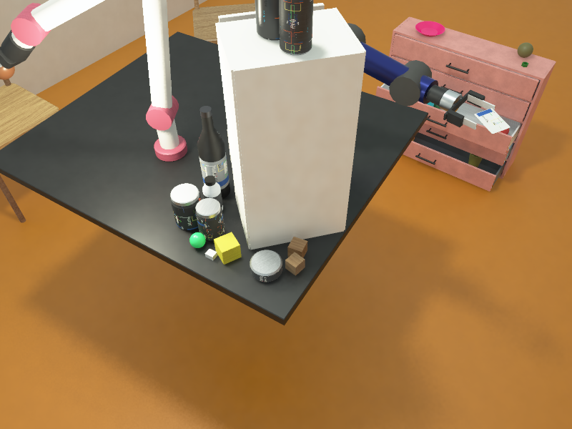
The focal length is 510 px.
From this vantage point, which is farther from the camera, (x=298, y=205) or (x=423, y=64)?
(x=423, y=64)

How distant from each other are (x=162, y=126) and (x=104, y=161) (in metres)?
0.256

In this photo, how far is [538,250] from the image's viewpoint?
2459mm

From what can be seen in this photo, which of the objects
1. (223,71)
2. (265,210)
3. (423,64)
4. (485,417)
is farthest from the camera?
(485,417)

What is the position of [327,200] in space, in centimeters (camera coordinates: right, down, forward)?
(10.9, -3.6, 133.3)

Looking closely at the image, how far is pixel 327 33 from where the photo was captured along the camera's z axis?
3.568ft

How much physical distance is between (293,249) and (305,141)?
31.6cm

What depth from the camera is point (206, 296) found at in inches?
90.52

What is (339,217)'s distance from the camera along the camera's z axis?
139.3 centimetres

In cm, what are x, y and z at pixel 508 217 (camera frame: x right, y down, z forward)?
(113.0, 1.6, 260.4)

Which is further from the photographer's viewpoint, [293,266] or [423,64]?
[423,64]

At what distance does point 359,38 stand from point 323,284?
1214 millimetres

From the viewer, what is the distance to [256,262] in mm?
1327

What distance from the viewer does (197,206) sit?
136.5 centimetres

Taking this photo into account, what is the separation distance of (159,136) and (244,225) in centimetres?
45.6

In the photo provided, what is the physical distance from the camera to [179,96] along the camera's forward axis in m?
1.893

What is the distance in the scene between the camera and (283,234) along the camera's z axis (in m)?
1.387

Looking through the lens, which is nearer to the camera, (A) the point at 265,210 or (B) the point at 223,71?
(B) the point at 223,71

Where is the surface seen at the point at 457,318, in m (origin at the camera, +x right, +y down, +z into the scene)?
(0.743, 0.450, 2.212)

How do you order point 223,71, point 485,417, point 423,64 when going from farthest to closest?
1. point 485,417
2. point 423,64
3. point 223,71

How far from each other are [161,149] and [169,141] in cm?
4.3

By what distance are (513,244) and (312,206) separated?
1.555 meters

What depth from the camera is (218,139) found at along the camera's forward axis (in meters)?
1.393
